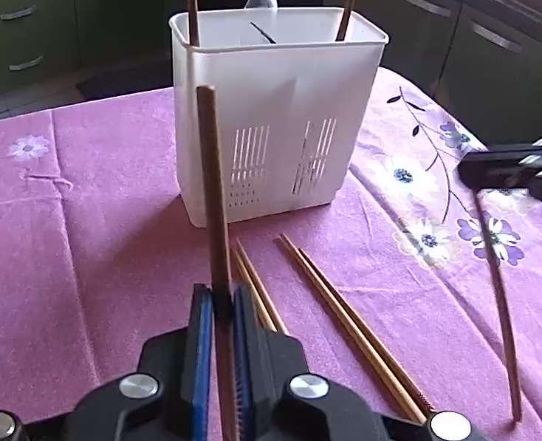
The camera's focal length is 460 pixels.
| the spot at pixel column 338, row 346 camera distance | 30.1 centimeters |
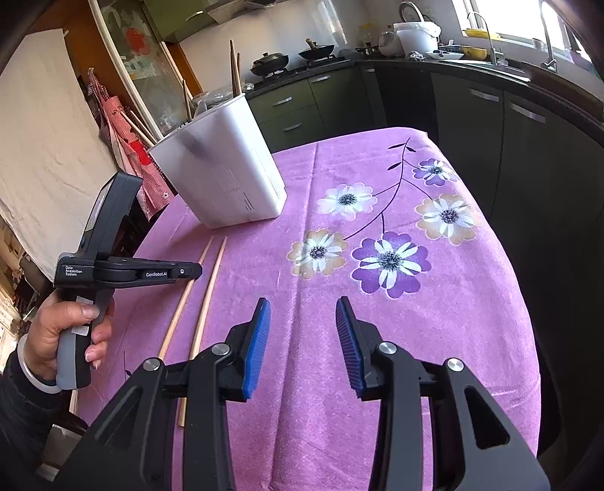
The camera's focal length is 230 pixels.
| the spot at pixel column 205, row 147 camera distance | 22.4 centimeters |
